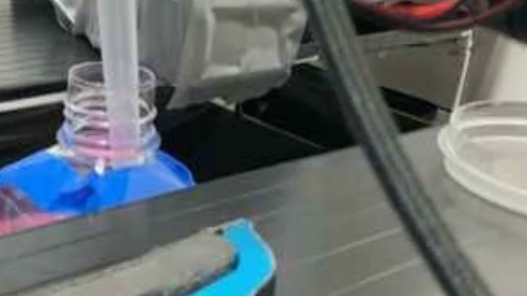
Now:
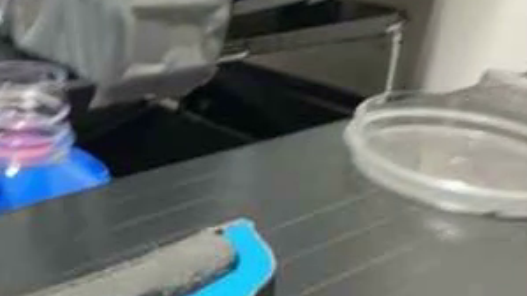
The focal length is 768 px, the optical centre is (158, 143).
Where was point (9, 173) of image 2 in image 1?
[98, 173]
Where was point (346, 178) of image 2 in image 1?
[436, 188]
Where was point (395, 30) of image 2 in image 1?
[468, 36]
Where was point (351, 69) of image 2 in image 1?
[421, 75]
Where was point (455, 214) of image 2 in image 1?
out of view
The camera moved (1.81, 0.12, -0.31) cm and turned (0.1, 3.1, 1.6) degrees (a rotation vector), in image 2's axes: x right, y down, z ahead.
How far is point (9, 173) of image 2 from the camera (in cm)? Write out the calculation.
Same point in image 1: (98, 173)
Lens distortion: small
Corrected for the turn = (98, 173) rotated by (-0.1, -3.1, -1.6) degrees = (57, 177)
Shift in x = 57 − 9 = 48 px
Pixels from centre = 57 − 158 = -101 px
Depth = (focal length × move right − pixels from centre × move ahead) ÷ shift = (768 × 1.81 − (-101) × (-0.31)) ÷ 48 = (1390.08 − 31.31) ÷ 48 = 1358.77 ÷ 48 = 28.3 cm
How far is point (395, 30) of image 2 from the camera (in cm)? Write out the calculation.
Same point in image 1: (468, 36)
Lens distortion: small
Corrected for the turn = (468, 36) rotated by (-0.1, -3.1, -1.6) degrees = (418, 32)
Shift in x = 418 − 395 = 23 px
Pixels from centre = 418 − 158 = 260 px
Depth = (focal length × move right − pixels from centre × move ahead) ÷ shift = (768 × 1.81 − 260 × (-0.31)) ÷ 23 = (1390.08 − (-80.6)) ÷ 23 = 1470.68 ÷ 23 = 63.9 cm
